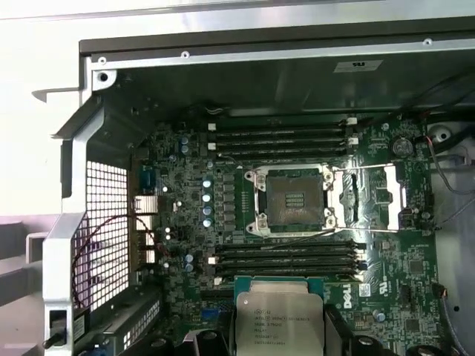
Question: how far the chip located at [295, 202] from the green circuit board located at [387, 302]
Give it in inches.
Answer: approx. 5.4in

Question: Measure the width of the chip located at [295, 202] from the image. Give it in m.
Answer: approx. 0.059m

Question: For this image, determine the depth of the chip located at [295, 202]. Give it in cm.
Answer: approx. 30.4cm

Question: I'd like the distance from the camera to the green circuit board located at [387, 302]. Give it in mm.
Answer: approx. 295mm

